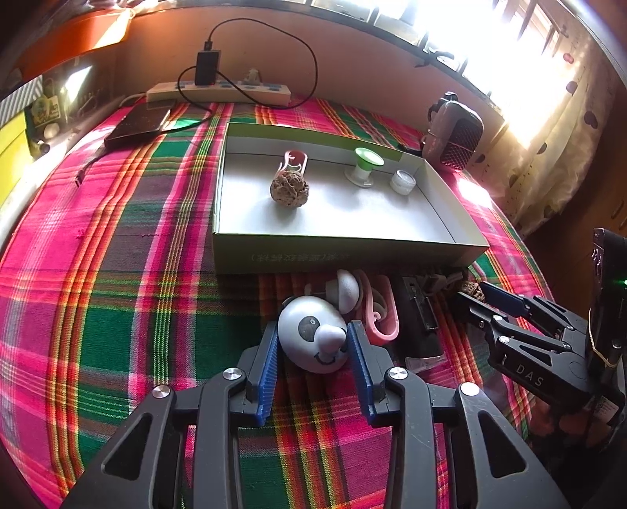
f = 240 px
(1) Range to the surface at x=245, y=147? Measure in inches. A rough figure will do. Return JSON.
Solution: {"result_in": 8}
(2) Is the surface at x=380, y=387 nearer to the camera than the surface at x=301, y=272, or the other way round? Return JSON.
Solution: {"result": "surface at x=380, y=387"}
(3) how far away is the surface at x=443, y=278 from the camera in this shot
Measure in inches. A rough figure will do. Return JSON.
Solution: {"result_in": 7}
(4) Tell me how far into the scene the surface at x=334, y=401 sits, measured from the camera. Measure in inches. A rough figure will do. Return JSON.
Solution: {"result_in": 4}
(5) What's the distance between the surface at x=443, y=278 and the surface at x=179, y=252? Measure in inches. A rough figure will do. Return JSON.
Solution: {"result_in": 8}
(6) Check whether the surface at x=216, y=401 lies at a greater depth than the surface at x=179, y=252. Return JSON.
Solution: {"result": false}
